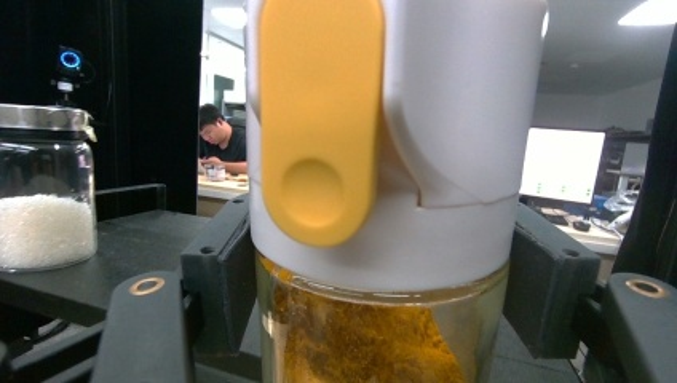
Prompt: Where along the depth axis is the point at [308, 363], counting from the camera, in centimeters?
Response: 6.9cm.

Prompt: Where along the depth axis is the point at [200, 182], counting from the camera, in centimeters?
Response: 166.6cm.

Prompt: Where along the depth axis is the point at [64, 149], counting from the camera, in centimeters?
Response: 22.5cm.

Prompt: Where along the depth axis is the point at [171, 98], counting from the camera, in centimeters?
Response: 128.2cm.

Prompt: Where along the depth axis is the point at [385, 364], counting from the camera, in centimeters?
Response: 6.5cm.

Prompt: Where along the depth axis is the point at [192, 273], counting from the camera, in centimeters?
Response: 7.2cm.

